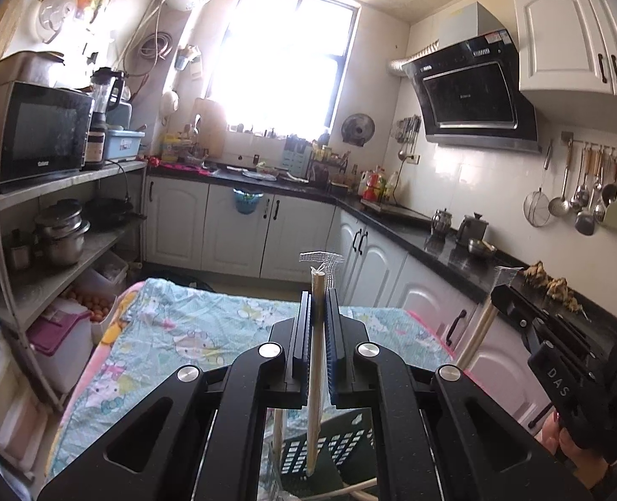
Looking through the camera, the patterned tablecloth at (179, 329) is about 46.1 centimeters away.
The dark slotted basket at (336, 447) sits 23.2 centimeters from the camera.
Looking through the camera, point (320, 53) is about 182.8 centimeters away.
